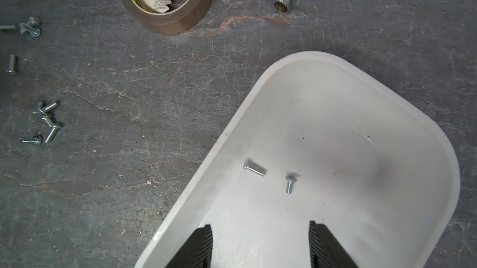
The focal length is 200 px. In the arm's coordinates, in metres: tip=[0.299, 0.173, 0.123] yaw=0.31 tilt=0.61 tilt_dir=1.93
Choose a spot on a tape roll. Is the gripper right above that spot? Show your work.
Tape roll: pixel (173, 22)
Spot straight below the gripper: (265, 199)
Offset right in the image ≈ -0.099 m
Offset up in the image ≈ 0.175 m
Image right, in the arm's axes = (cos(yaw), sin(yaw)) = (cos(0.31), sin(0.31)) = (0.952, 0.305)
Image up, in the arm's axes = (-sin(yaw), cos(yaw)) = (-0.305, 0.952)
Move = offset right · image right + offset up · image up = -0.099 · (0.952, 0.305) + 0.175 · (-0.305, 0.952) = (-0.148, 0.136) m
Target = tip + move = (0.299, 0.173) + (-0.148, 0.136) = (0.151, 0.309) m
Distance to move = √((-0.148)² + 0.136²) = 0.201 m
Lined up (within 0.02 m)? 0.201 ≥ 0.02, so no
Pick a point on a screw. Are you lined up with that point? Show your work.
Screw: pixel (291, 179)
Spot straight below the gripper: (265, 199)
Offset right in the image ≈ 0.026 m
Offset up in the image ≈ 0.020 m
Image right, in the arm's axes = (cos(yaw), sin(yaw)) = (cos(0.31), sin(0.31)) = (0.952, 0.305)
Image up, in the arm's axes = (-sin(yaw), cos(yaw)) = (-0.305, 0.952)
Move = offset right · image right + offset up · image up = 0.026 · (0.952, 0.305) + 0.020 · (-0.305, 0.952) = (0.019, 0.027) m
Target = tip + move = (0.299, 0.173) + (0.019, 0.027) = (0.318, 0.200) m
Distance to move = √(0.019² + 0.027²) = 0.033 m
Lined up (within 0.02 m)? 0.033 ≥ 0.02, so no
